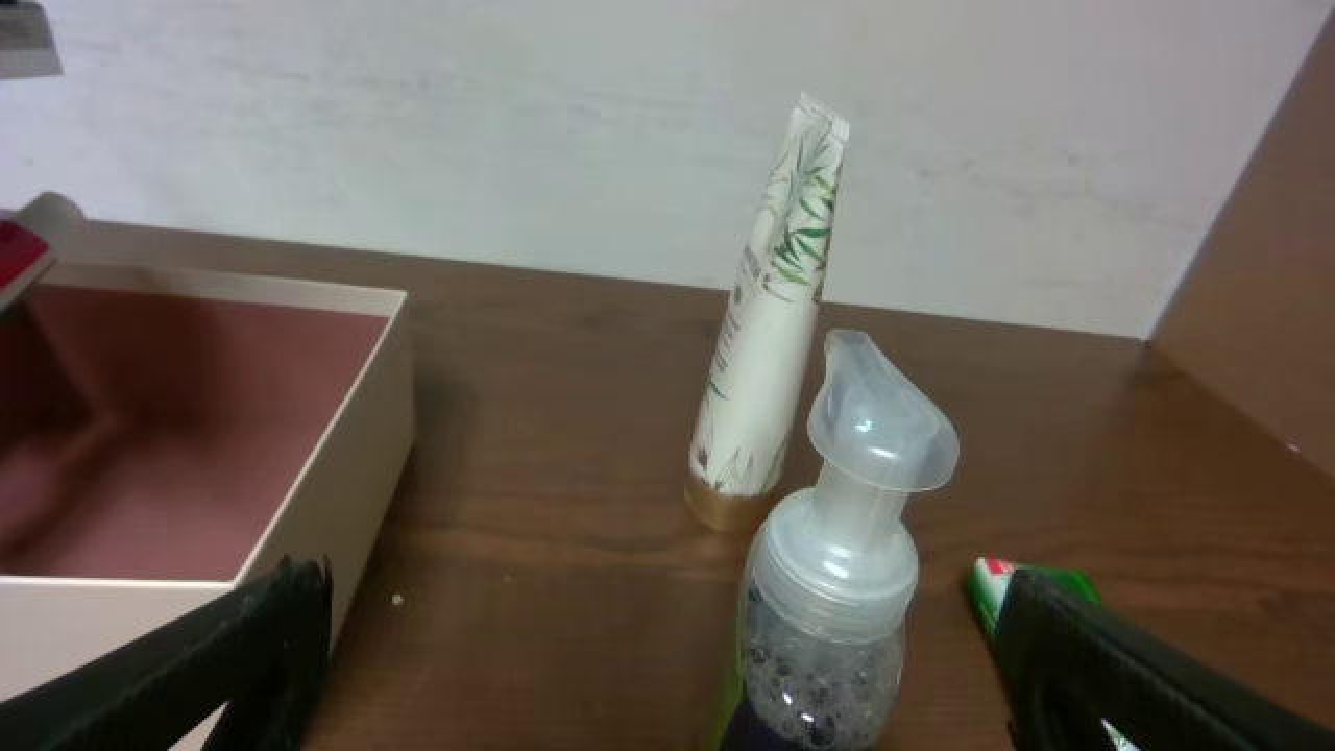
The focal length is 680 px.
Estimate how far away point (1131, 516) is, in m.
0.42
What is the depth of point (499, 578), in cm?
30.7
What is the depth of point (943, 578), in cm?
34.6
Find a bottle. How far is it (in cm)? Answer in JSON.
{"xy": [831, 564], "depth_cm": 16.6}
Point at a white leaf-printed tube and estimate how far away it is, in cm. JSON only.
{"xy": [758, 368], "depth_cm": 30.3}
